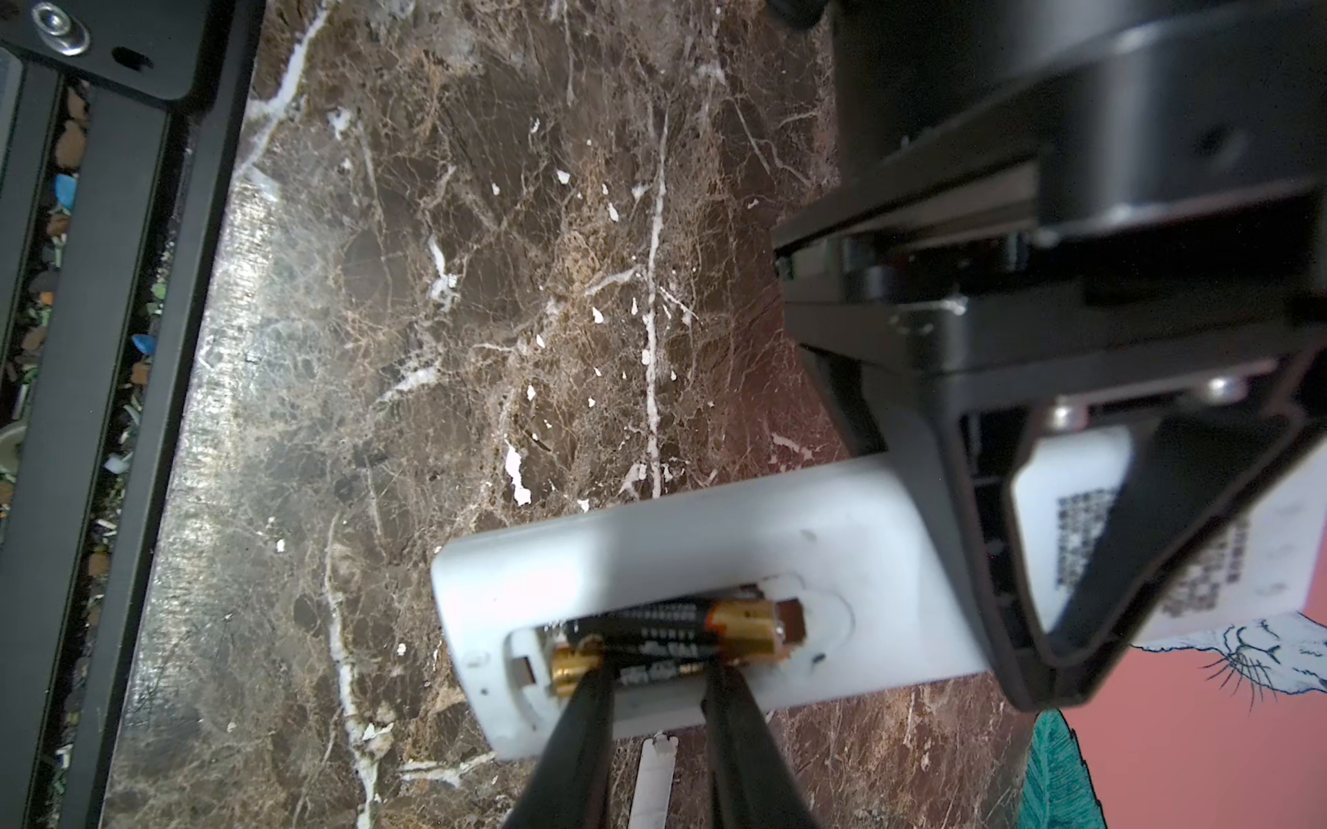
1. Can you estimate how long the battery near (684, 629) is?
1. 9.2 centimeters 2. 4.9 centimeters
2
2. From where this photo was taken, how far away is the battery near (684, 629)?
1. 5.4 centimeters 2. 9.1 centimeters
2
